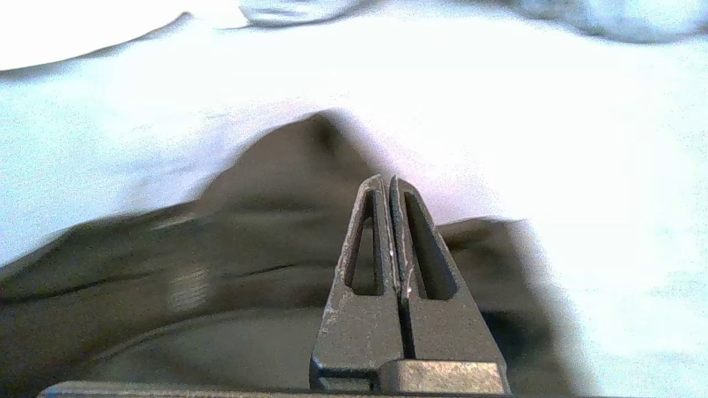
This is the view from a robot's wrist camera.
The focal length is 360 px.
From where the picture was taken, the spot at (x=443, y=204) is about 14 inches away.
